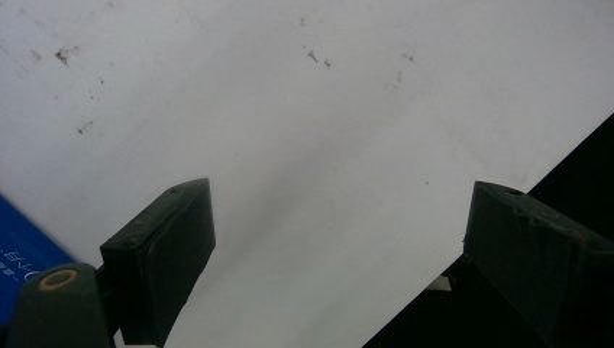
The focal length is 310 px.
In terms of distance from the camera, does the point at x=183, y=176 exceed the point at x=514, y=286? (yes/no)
yes
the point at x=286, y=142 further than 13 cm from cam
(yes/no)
yes
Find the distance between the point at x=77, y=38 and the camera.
approx. 17.5 cm
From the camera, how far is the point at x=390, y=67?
approx. 19.2 cm
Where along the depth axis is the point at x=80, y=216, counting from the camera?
approx. 18.5 cm
